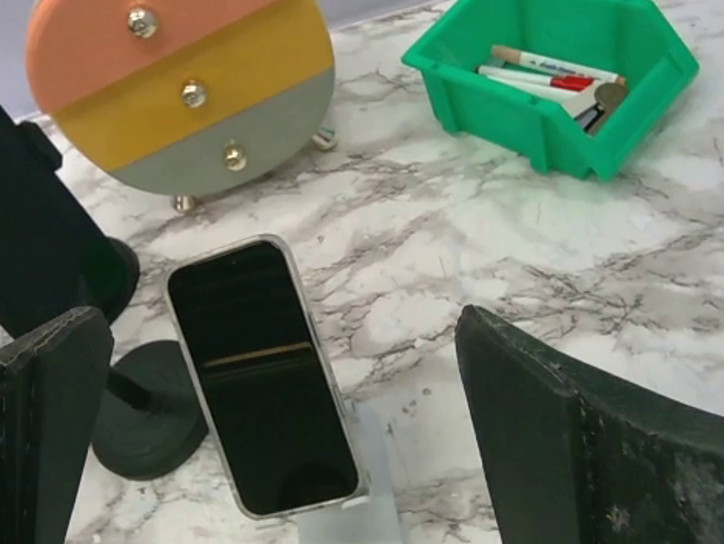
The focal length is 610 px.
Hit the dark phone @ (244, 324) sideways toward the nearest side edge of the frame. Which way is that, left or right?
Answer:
left
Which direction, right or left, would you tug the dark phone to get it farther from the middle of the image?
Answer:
left
